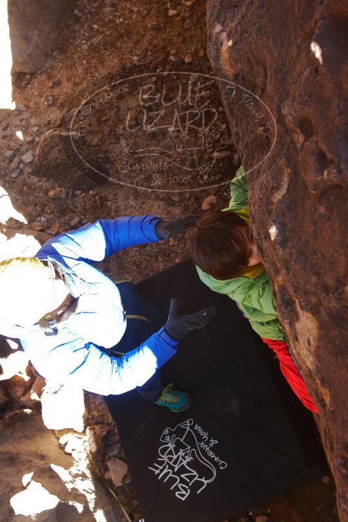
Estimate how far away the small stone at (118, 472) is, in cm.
309.8
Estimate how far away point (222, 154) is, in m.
3.307
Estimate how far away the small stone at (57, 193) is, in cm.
391.0
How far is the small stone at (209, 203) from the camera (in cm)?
327.9
